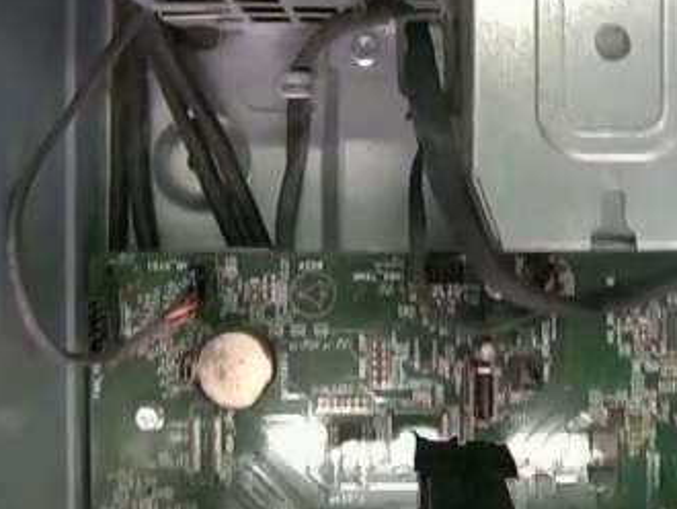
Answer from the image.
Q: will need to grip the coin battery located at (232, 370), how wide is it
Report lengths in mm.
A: 21 millimeters
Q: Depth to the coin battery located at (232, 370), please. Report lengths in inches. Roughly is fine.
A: 8 inches
